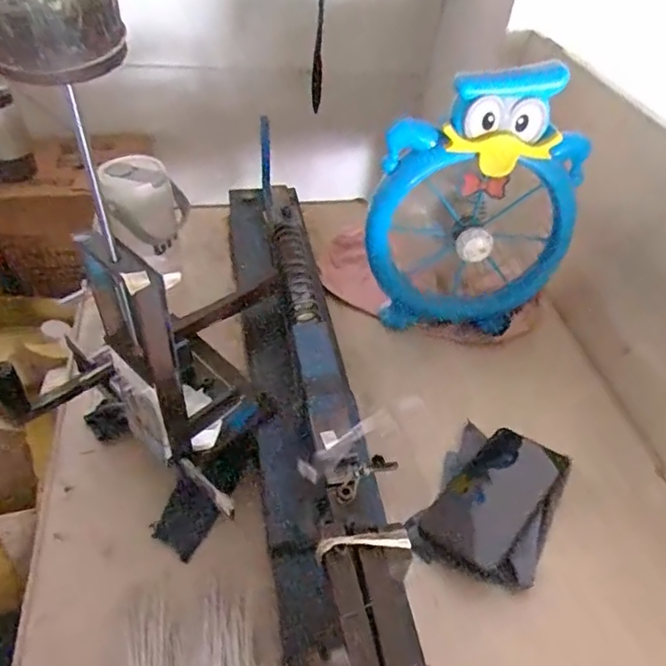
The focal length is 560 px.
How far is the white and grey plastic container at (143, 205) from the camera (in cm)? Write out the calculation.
Opposite edges: (156, 158), (156, 255)
Real span ≈ 11.3 cm
Span in pixels = 255 − 158 = 97 px
Distance from the camera = focal length × real span ÷ span in pixels = 560 × 11.3 ÷ 97 = 65.2 cm
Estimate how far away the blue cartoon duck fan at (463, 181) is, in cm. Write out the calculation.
Opposite edges: (491, 71), (491, 336)
Real span ≈ 29.1 cm
Span in pixels = 336 − 71 = 265 px
Distance from the camera = focal length × real span ÷ span in pixels = 560 × 29.1 ÷ 265 = 61.5 cm
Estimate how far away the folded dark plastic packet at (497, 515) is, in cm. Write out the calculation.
Opposite edges: (511, 429), (464, 572)
Real span ≈ 14.1 cm
Span in pixels = √((511 − 464)² + (572 − 429)²) = 151 px
Distance from the camera = focal length × real span ÷ span in pixels = 560 × 14.1 ÷ 151 = 52.3 cm
